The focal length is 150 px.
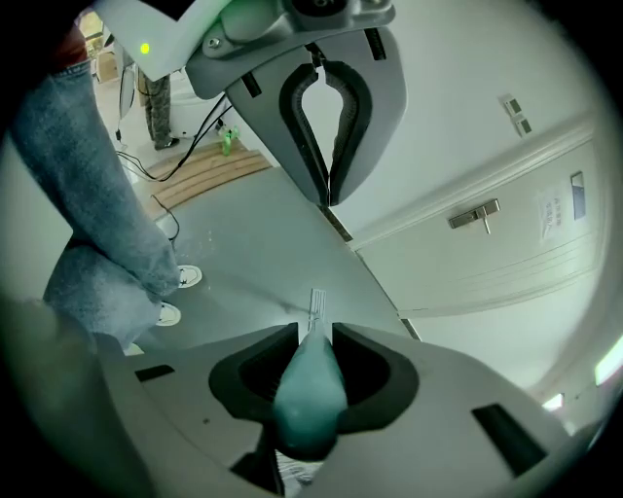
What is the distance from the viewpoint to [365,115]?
0.200 ft

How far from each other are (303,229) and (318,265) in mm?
341

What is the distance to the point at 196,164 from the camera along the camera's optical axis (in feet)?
3.465

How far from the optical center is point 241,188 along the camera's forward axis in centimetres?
108.2

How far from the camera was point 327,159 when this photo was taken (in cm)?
111.6

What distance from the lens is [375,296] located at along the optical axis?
1517mm

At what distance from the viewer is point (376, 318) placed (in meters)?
1.426

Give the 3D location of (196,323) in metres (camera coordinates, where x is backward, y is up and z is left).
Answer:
(-0.663, -0.433, 0.673)

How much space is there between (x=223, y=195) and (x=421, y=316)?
233.0cm

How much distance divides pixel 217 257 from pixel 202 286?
0.668ft

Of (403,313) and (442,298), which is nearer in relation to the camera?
(442,298)

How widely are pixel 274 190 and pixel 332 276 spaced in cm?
93.2

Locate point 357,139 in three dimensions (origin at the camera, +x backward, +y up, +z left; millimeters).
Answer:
(-72, 64, -26)

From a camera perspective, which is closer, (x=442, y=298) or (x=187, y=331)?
(x=187, y=331)

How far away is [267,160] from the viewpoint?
143.4cm

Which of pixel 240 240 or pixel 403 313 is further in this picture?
pixel 403 313

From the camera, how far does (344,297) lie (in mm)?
1283

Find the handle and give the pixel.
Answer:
[310, 384]
